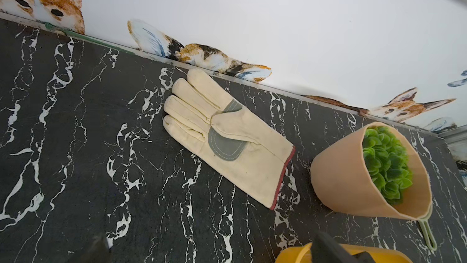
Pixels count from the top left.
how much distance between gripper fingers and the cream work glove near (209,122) About 27.1 cm
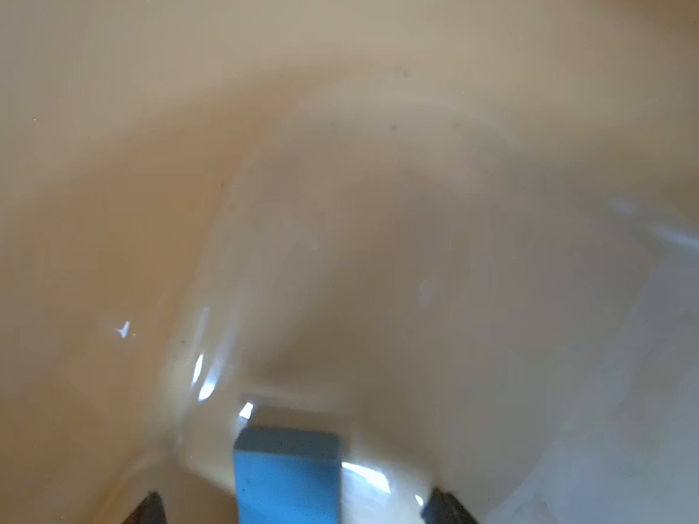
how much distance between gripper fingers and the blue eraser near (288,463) About 1.6 cm
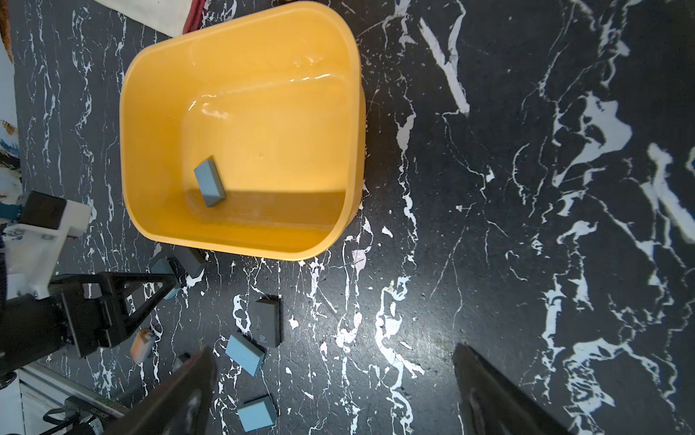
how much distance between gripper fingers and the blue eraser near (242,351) About 22.2 cm
